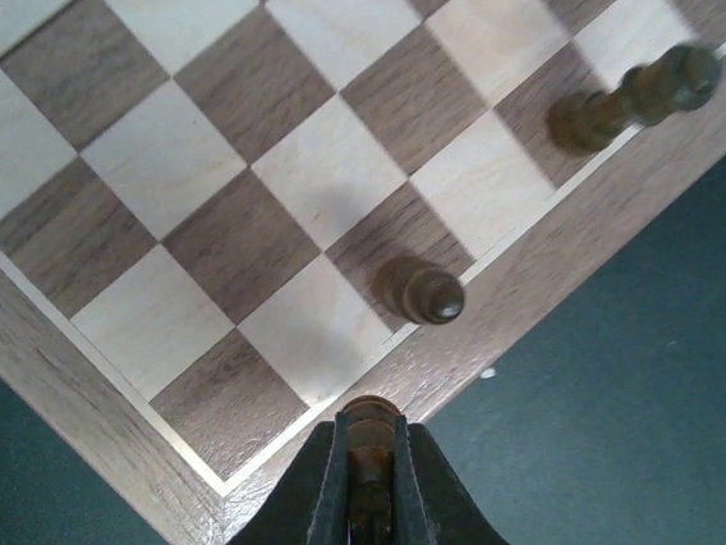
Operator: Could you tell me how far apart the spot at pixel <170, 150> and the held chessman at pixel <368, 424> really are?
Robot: 8.6 cm
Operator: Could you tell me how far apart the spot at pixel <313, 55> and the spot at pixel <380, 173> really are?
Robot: 3.5 cm
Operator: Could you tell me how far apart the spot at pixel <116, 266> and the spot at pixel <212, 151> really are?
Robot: 3.9 cm
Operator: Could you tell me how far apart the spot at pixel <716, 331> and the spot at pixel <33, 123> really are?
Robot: 22.2 cm
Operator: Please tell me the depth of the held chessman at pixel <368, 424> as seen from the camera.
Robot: 10.0 cm
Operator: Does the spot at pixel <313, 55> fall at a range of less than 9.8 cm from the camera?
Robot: no
